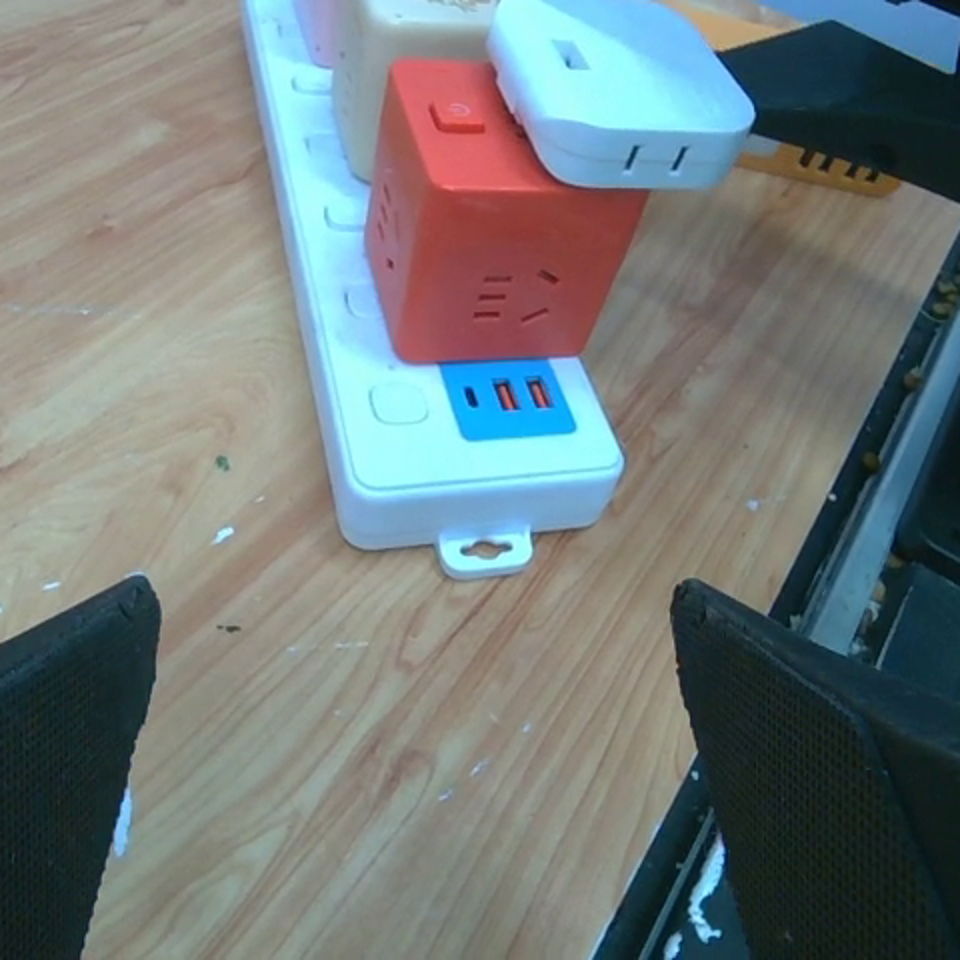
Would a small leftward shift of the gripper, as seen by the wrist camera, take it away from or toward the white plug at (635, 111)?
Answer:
away from
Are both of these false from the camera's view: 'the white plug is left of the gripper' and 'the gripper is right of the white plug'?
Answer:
yes
